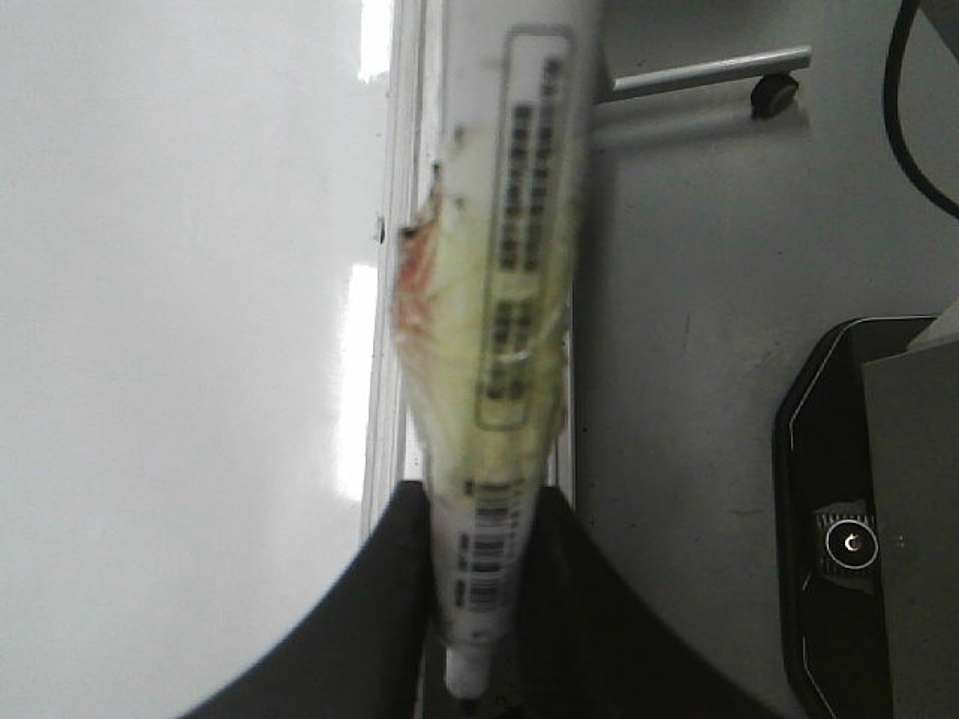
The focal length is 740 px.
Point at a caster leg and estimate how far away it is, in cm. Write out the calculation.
Position in the image: (770, 95)
Edge pixels: (751, 95), (794, 95)
Span in pixels = 794 - 751 = 43 px
True span ≈ 6.3 cm
Depth = focal length × true span / span in pixels = 740 × 6.3 / 43 = 108.4 cm
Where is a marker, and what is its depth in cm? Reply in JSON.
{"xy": [504, 298], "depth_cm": 7.6}
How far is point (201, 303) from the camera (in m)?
0.22
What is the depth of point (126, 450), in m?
0.20
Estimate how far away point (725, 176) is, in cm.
112.6
